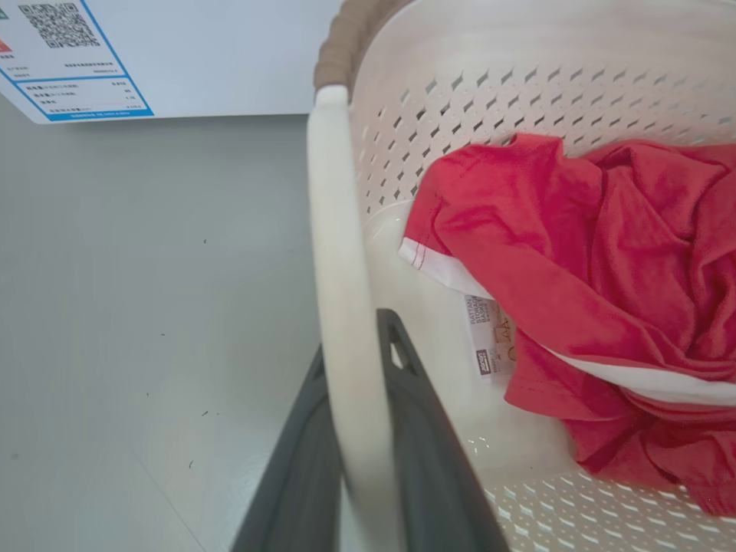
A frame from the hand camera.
Prompt: depth of the surface at x=681, y=189
Roughly is fine. Don't use digits.
Response: Twenty centimetres

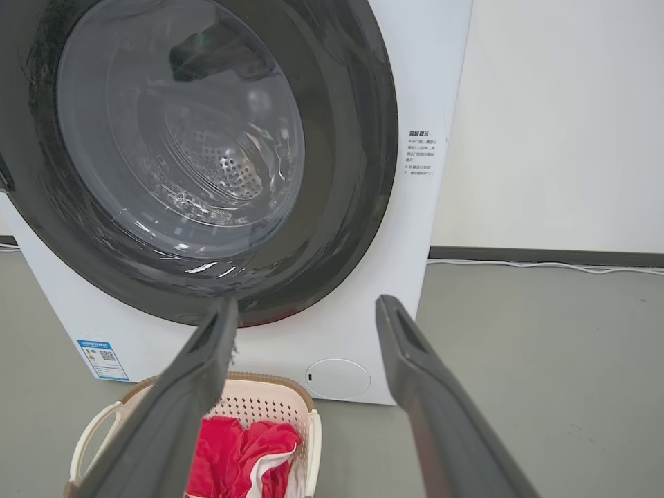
Prompt: depth of the surface at x=386, y=246
Roughly is fine. Don't use digits.
Response: Forty-five centimetres

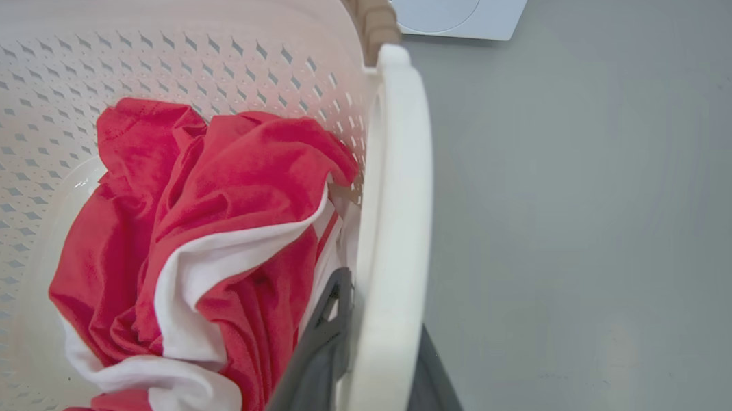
Prompt: depth of the surface at x=229, y=55
Roughly is fine. Don't use digits.
Response: Seventeen centimetres

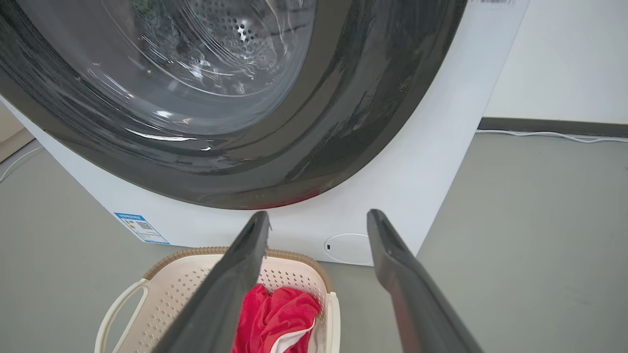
Prompt: depth of the surface at x=262, y=287
Roughly is fine. Don't use digits.
Response: Forty-five centimetres

